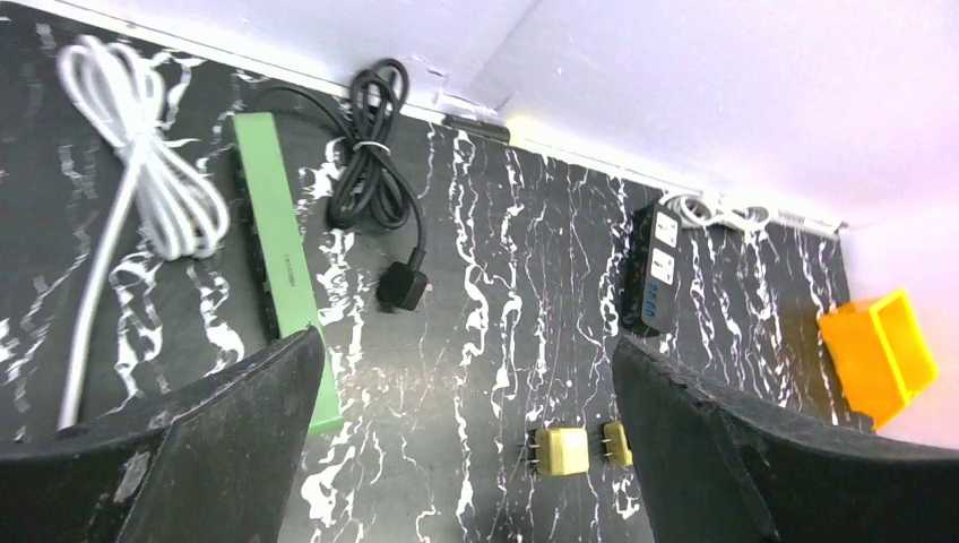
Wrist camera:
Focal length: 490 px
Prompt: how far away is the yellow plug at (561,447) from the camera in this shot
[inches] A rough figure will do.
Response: 18 in

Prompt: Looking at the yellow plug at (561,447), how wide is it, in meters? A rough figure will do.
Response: 0.05 m

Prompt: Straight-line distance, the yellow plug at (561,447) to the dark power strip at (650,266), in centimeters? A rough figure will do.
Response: 23 cm

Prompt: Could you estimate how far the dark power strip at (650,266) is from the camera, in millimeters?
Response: 557 mm

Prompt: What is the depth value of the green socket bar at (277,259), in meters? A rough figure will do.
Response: 0.35 m

